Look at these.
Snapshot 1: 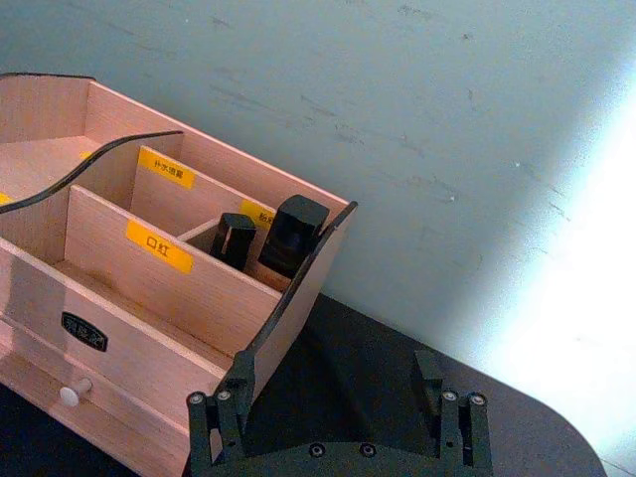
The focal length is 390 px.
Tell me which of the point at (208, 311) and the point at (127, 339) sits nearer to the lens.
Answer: point at (127, 339)
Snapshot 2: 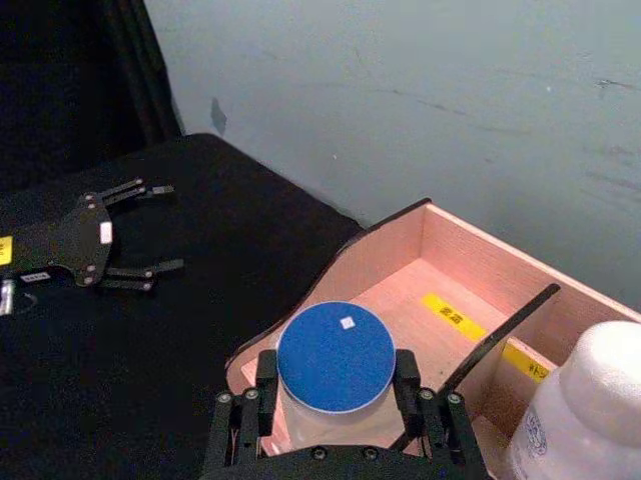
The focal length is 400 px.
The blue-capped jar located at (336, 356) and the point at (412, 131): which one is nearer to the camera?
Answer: blue-capped jar located at (336, 356)
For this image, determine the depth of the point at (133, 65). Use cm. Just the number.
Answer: 79
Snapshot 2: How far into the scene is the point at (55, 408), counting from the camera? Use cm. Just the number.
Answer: 34
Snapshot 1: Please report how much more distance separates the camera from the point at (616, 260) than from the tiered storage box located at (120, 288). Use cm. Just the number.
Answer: 10
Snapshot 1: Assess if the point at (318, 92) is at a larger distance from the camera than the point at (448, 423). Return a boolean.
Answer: true
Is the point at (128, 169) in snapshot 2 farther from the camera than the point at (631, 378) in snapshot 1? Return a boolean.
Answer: true
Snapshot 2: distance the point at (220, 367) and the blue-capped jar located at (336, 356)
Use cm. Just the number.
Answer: 24
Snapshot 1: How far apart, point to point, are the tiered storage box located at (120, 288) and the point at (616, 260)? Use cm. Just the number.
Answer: 43
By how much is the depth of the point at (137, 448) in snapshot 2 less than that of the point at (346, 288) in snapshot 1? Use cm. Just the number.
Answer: 14
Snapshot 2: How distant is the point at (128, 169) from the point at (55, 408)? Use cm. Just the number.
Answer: 47
